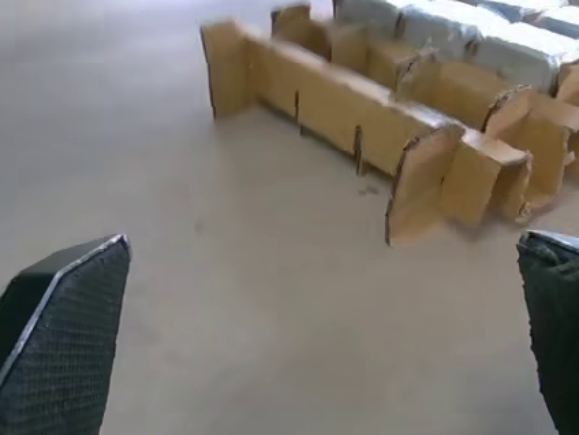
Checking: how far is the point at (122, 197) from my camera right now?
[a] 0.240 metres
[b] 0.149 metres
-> a
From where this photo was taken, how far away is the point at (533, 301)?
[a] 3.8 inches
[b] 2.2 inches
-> a
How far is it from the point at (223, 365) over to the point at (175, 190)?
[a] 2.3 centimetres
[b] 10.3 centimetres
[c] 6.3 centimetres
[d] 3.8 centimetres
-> b
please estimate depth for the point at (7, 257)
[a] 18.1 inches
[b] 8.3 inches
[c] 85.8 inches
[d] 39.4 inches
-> b
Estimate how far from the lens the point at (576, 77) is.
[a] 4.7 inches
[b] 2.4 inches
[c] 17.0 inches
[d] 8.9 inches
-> d
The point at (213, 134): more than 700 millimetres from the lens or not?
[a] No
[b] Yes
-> a
